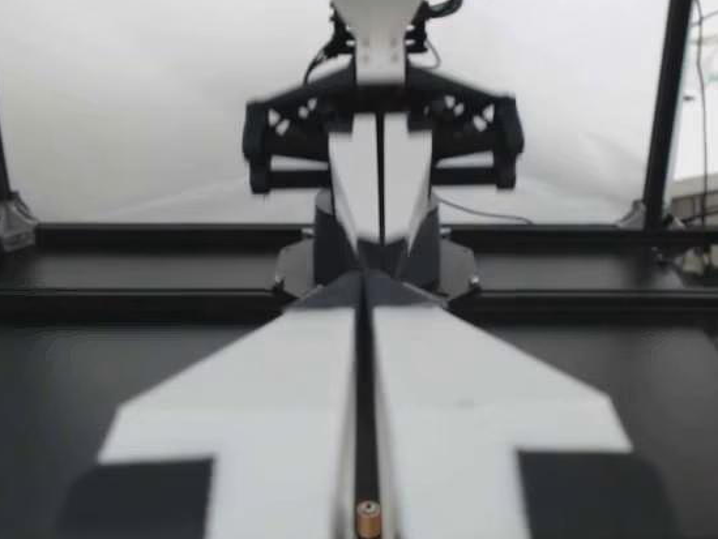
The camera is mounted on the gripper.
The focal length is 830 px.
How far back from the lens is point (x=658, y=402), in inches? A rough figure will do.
Looks like 26 inches.
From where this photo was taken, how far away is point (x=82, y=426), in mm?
Close to 642 millimetres.
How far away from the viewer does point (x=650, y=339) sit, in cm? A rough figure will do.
Maybe 74 centimetres.
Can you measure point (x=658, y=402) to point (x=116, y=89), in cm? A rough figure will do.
Roughly 65 centimetres.
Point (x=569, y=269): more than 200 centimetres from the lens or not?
no
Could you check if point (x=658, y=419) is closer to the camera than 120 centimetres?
yes
